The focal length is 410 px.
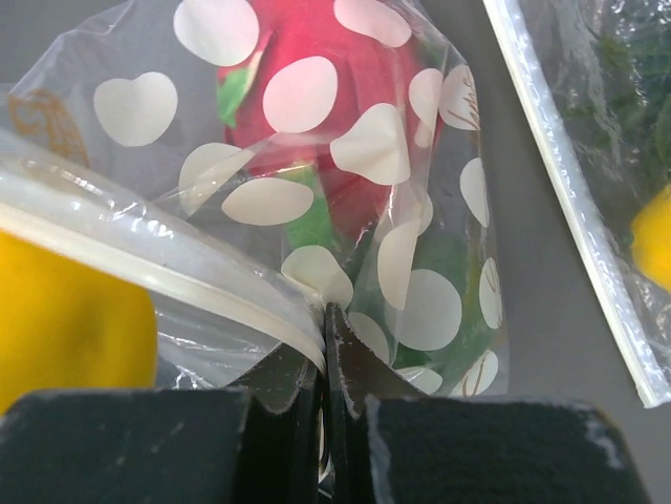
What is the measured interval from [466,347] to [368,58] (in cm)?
11.7

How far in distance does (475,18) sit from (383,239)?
0.496ft

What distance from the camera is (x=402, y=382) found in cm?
8.0

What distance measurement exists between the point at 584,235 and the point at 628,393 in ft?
0.27

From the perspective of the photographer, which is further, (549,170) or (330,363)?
(549,170)

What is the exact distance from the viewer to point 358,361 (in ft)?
0.30

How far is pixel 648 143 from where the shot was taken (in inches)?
6.26

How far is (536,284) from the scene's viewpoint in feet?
0.71

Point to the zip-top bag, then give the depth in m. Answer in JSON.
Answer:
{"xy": [419, 305], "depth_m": 0.158}

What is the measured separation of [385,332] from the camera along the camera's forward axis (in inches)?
6.08

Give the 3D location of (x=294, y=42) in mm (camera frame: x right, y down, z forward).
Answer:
(-16, -81, 156)

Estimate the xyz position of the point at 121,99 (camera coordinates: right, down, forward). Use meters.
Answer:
(-0.098, -0.071, 0.185)

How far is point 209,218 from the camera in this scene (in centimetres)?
16.5

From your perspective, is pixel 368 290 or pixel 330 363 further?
pixel 368 290

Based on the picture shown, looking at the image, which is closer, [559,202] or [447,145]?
[447,145]

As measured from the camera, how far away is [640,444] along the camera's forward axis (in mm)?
202

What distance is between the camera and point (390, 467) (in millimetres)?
30

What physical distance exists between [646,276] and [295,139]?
0.16 metres
